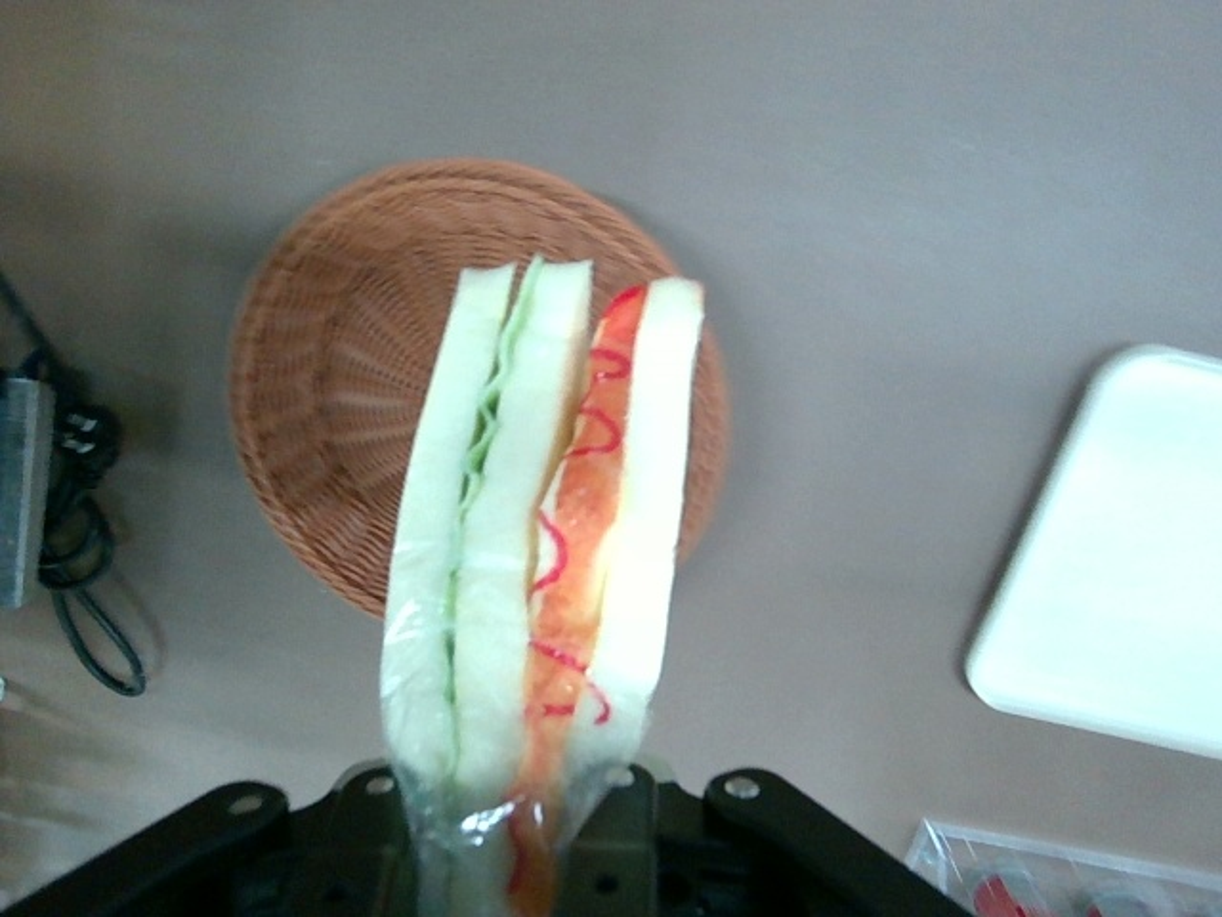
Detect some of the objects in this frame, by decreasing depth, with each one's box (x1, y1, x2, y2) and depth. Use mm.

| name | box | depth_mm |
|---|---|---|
| clear plastic container | [907, 820, 1222, 917] | 578 |
| black cable | [0, 271, 147, 697] | 519 |
| white plastic tray | [966, 348, 1222, 757] | 507 |
| brown wicker basket | [231, 159, 729, 615] | 457 |
| gray metal box | [0, 378, 53, 608] | 418 |

